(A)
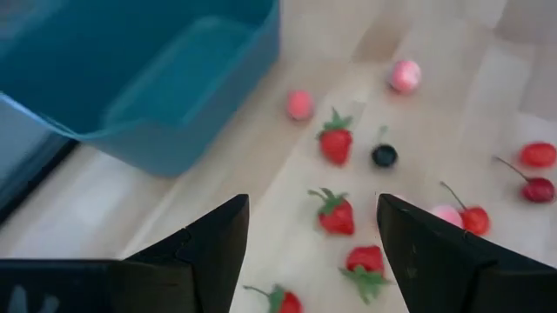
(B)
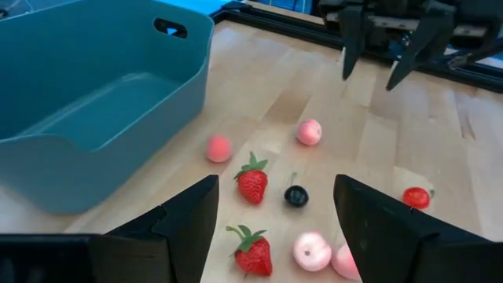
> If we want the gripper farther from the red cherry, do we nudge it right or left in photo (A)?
left
